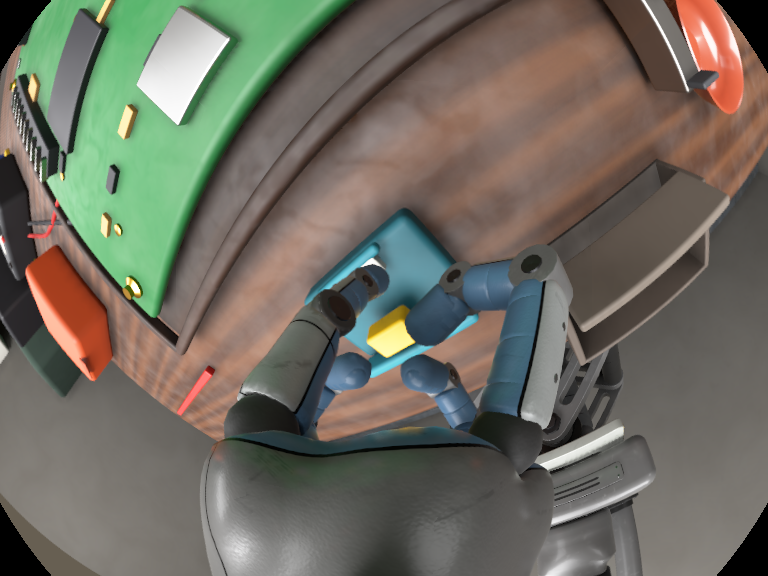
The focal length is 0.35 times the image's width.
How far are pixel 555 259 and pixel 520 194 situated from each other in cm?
13.4

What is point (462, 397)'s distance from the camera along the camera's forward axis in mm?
108

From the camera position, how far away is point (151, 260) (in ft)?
0.55

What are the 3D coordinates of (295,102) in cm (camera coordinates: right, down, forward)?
(-5.2, -10.9, 12.3)

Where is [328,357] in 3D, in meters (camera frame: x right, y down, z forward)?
(-0.014, 0.017, 0.064)

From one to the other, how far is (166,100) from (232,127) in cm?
5.1

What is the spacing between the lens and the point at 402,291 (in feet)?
0.61

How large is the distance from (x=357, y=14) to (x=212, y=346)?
14.72 inches

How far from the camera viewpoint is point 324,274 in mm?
215

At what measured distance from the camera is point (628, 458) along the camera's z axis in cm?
18.1

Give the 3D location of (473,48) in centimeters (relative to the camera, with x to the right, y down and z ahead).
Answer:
(5.5, -14.8, 10.9)

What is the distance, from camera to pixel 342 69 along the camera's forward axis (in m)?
0.11

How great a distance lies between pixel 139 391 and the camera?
3.692 feet

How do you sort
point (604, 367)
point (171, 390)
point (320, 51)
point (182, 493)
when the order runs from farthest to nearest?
1. point (182, 493)
2. point (171, 390)
3. point (604, 367)
4. point (320, 51)

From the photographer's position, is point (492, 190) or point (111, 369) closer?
point (492, 190)

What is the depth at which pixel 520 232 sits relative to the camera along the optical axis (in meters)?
0.18

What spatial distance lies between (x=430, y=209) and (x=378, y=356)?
12.4 cm

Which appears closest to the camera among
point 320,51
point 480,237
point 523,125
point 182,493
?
point 320,51

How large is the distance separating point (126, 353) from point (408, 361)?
65.8 cm

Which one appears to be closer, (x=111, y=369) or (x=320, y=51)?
(x=320, y=51)

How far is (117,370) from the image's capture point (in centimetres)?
105.4

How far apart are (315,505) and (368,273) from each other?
0.298 feet
